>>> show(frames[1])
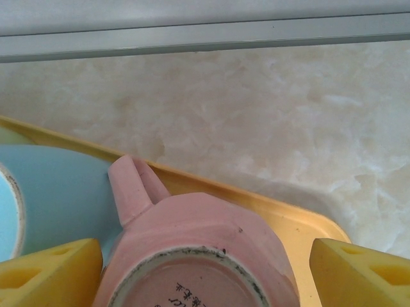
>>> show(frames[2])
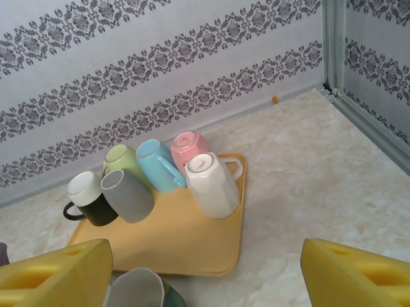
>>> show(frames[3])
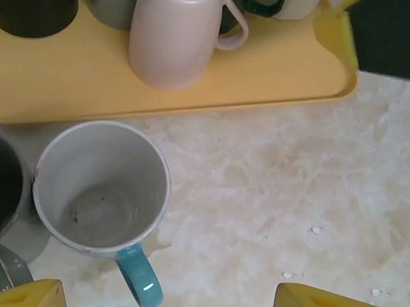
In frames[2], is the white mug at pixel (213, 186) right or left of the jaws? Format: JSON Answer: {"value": "right"}
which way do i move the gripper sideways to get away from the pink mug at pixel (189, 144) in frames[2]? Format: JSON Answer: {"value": "right"}
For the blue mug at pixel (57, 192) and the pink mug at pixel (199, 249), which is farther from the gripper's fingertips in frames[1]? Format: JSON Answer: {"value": "blue mug"}
